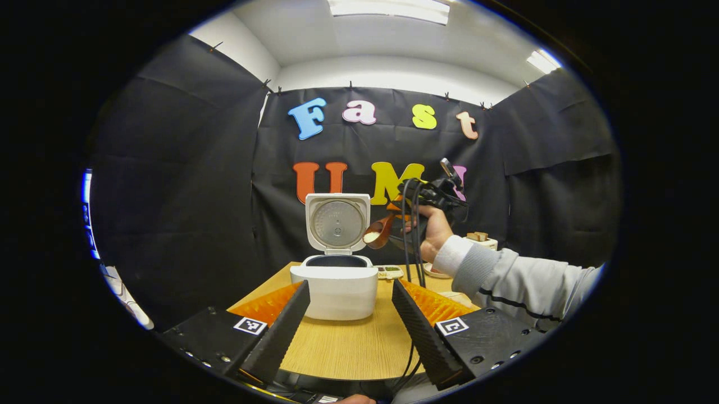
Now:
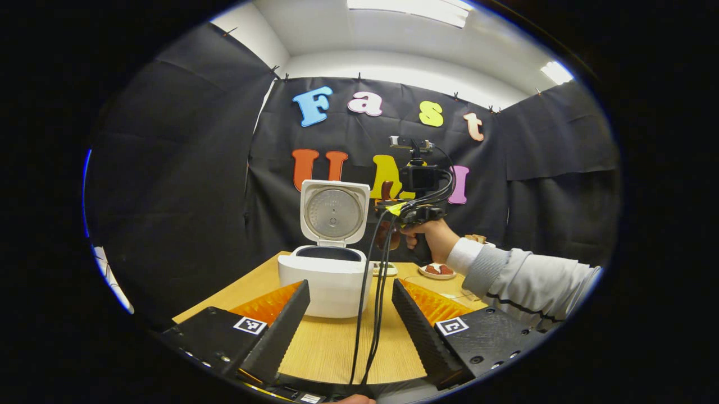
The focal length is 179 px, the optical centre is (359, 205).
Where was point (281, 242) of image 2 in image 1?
[291, 254]
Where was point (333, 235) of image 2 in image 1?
[339, 244]
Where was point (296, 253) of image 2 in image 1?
[306, 263]
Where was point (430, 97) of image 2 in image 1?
[422, 100]
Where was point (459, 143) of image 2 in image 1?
[454, 144]
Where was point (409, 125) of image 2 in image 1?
[403, 130]
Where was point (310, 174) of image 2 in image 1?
[312, 187]
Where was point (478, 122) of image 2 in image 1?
[471, 120]
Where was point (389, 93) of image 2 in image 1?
[381, 99]
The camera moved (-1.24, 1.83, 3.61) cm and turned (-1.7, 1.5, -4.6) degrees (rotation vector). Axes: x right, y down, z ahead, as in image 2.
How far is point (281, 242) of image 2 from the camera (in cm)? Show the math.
Match in image 1: (291, 254)
Lens distortion: too large to triangulate
Estimated depth ≈ 100.5 cm
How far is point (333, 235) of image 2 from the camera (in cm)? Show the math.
Match in image 1: (339, 244)
Lens distortion: too large to triangulate
Estimated depth ≈ 63.8 cm
